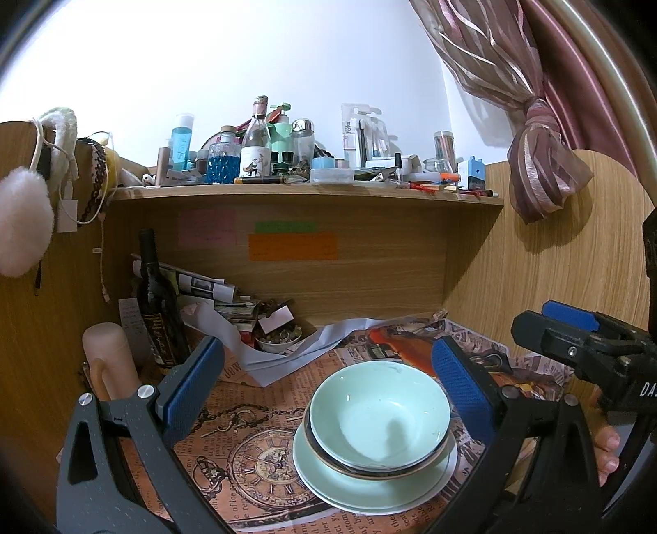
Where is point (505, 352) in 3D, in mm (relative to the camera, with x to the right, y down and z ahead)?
(376, 188, 412)

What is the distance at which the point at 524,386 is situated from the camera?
317 mm

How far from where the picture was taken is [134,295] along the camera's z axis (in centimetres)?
38.5

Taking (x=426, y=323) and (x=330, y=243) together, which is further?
(x=426, y=323)

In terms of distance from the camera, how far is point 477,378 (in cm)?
7.0

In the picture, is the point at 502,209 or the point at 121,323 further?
the point at 502,209

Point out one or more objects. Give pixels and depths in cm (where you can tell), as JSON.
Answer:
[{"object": "shelf", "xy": [308, 191], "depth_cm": 35.5}, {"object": "white fluffy pompom", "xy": [22, 219]}, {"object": "knotted pink curtain", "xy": [542, 160]}, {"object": "dark wine bottle", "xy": [158, 303], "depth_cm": 31.8}, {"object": "green plate", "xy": [348, 488]}, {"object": "printed newspaper covering", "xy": [246, 452], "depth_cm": 23.7}]

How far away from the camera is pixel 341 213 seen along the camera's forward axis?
1.931 ft

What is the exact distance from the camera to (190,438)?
0.785 ft

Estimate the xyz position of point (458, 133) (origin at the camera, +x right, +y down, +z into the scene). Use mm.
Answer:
(384, -382, 598)

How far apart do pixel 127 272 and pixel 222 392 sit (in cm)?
29.3

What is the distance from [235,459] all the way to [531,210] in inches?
21.01

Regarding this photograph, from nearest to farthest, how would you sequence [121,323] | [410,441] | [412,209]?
[410,441]
[121,323]
[412,209]

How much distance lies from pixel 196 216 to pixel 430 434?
0.589 meters

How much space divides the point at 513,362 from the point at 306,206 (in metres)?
0.570

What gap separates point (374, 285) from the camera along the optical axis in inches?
25.00

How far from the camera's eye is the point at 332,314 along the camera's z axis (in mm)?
621

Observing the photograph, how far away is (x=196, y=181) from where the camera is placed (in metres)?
0.376
